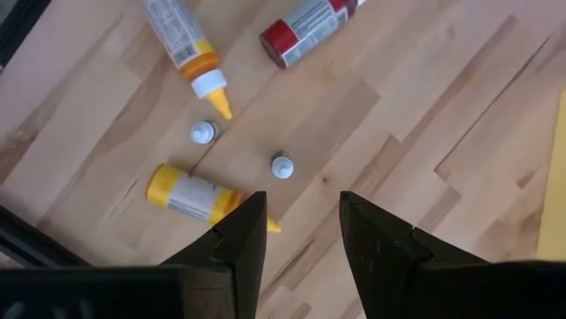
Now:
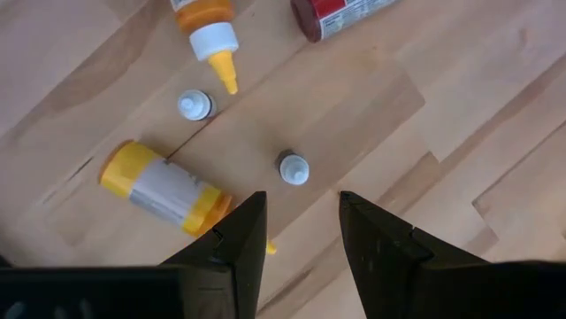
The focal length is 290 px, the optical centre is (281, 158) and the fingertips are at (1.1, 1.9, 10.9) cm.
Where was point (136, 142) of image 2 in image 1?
[166, 164]
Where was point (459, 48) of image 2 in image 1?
[401, 50]
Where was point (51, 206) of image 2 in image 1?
[114, 219]
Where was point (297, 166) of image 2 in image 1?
[282, 165]
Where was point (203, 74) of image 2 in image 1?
[205, 108]
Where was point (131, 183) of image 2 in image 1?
[167, 195]
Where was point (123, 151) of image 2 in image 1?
[159, 172]
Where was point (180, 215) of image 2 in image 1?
[206, 212]
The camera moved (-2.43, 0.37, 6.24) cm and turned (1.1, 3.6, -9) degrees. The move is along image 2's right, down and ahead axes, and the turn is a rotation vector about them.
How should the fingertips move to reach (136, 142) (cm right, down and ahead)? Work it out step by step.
Match in image 1: (166, 164)
Lens distortion: small
Corrected for the turn = (166, 164) rotated by (-1.1, -3.6, 9) degrees = (144, 150)
Parallax in x = 144 - 136 = 8 px, too small to triangulate
Estimated depth: about 18.0 cm
Right of the camera = (x - centre x) * depth / focal length = (136 - 281) * 18.0 / 290 = -9.0 cm
Down from the camera = (y - centre y) * depth / focal length = (142 - 158) * 18.0 / 290 = -1.0 cm
From the fingertips = (right, down, depth) - fingertips = (-9.0, -1.0, 18.0) - (1.1, 1.9, 10.9) = (-10.1, -2.9, 7.1) cm
If I closed now, would that point be between the fingertips? no
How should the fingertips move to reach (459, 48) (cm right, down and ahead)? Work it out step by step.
Match in image 1: (401, 50)
Lens distortion: small
Corrected for the turn = (401, 50) rotated by (-1.1, -3.6, 9) degrees = (394, 77)
Parallax in x = 394 - 459 = -65 px
Pixels from centre = 394 - 281 = 113 px
Depth = (focal length * move right - pixels from centre * move ahead) / parallax = (290 * (-2.43) - 113 * 6.24) / (-65) = (-704.7 - 705.12) / (-65) = -1409.82 / (-65) = 21.7 cm
Right of the camera: about 13.5 cm
Down from the camera: about -8.4 cm
From the fingertips = (right, down, depth) - fingertips = (13.5, -8.4, 21.7) - (1.1, 1.9, 10.9) = (12.4, -10.3, 10.8) cm
If I closed now, would that point be between the fingertips? no
